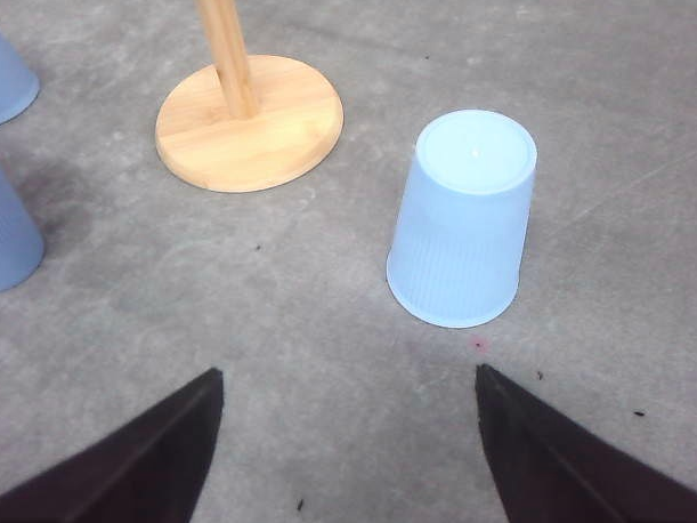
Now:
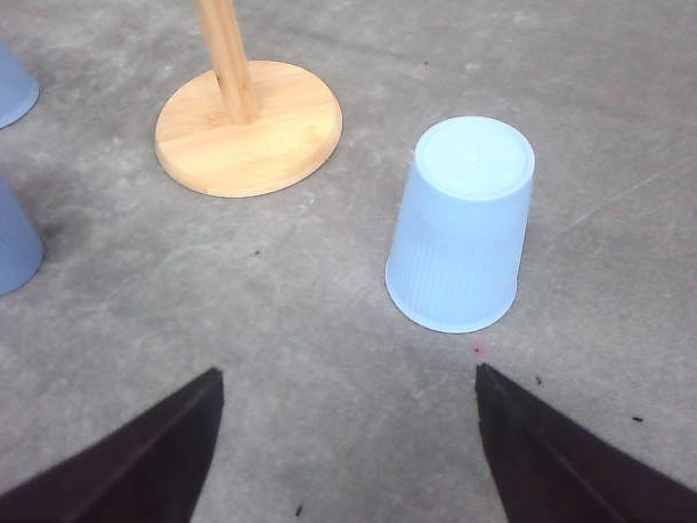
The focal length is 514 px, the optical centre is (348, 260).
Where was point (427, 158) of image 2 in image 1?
[428, 152]
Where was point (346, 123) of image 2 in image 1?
[346, 118]
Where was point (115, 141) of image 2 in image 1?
[116, 136]
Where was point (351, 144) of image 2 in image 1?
[352, 139]
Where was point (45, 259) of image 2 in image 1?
[46, 255]
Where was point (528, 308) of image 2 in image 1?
[530, 303]
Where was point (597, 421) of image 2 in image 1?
[598, 416]
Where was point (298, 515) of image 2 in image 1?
[299, 510]
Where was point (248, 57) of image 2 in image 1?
[248, 52]
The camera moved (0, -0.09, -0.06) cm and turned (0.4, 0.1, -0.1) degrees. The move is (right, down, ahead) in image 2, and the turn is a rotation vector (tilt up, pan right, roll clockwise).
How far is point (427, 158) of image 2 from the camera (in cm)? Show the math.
In image 1: (428, 152)
Lens distortion: small
With the camera's turn undone = (428, 152) rotated by (-0.4, -0.1, 0.1) degrees = (427, 156)
Disparity in y = 156 - 158 = -2 px, too small to triangulate
Depth by eye ≈ 25.0 cm
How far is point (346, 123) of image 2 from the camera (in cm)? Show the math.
In image 1: (346, 118)
Lens distortion: small
With the camera's turn undone = (346, 118) rotated by (-0.4, -0.1, 0.1) degrees = (345, 122)
Disparity in x = 345 - 346 = -1 px, too small to triangulate
Depth by eye ≈ 42.3 cm
